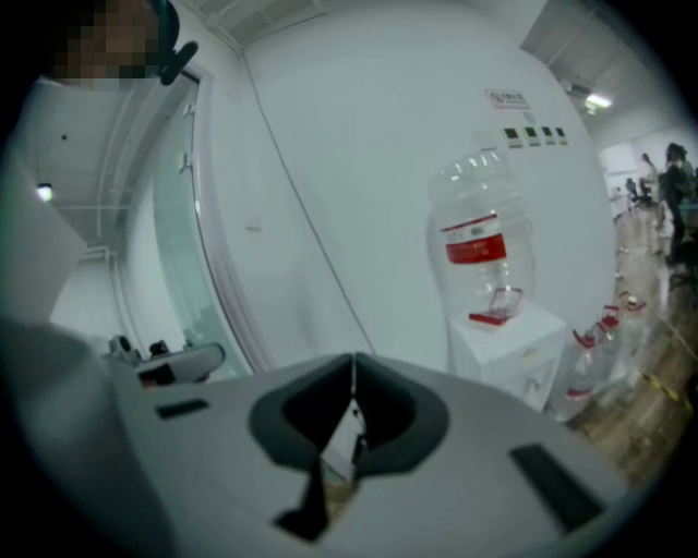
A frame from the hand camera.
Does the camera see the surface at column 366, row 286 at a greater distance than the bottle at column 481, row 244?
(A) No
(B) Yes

B

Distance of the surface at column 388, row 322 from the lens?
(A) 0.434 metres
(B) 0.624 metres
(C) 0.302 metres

B

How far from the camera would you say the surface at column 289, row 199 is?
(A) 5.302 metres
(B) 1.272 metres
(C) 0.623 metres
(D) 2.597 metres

C

